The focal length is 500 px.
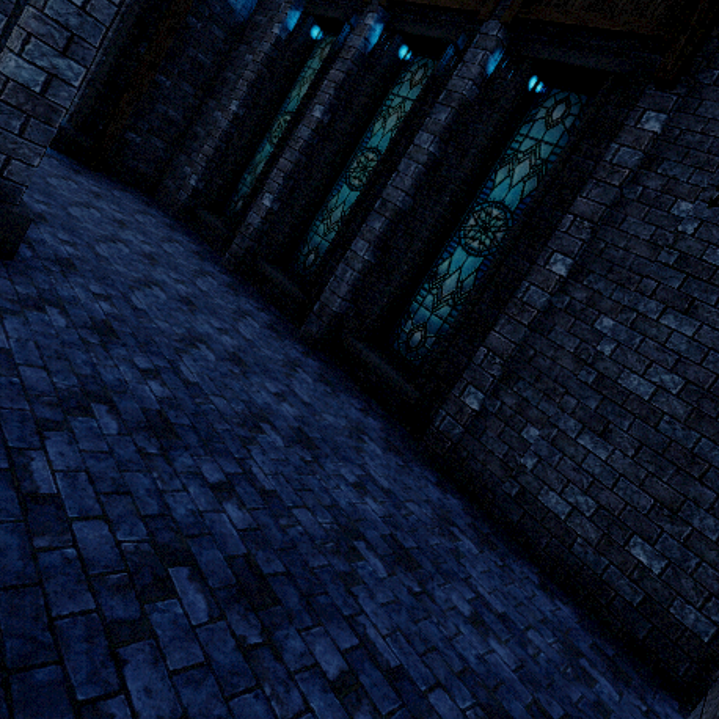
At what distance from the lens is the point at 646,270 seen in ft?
17.1

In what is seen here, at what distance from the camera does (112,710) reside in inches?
81.5

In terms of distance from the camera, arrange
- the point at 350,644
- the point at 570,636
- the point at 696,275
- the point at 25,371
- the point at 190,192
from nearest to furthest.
the point at 350,644 < the point at 25,371 < the point at 570,636 < the point at 696,275 < the point at 190,192

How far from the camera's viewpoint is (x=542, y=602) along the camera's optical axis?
4.68 meters

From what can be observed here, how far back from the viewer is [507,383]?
6.03m

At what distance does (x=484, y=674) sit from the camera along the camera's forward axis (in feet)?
11.0

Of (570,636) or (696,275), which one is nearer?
(570,636)

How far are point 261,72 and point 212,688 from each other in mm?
12020

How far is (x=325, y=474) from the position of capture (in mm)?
4637

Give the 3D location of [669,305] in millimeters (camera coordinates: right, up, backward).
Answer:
(3294, 579, -5020)

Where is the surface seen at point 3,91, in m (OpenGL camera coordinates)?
(-2.99, 2.29, -4.39)

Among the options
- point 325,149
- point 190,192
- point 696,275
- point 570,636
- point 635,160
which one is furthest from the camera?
point 190,192

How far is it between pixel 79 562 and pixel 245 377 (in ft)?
10.5

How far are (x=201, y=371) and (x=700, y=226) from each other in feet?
17.7

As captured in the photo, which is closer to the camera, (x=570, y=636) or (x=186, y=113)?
(x=570, y=636)

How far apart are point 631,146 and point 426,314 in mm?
3493

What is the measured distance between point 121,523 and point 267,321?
18.4ft

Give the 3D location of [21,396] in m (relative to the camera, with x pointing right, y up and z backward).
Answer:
(-2.11, -0.21, -3.40)

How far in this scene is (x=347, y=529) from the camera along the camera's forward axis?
13.2 ft

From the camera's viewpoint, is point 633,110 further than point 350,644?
Yes

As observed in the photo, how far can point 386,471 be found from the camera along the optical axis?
5.44 m

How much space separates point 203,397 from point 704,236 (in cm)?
528

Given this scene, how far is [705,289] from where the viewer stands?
4827 mm
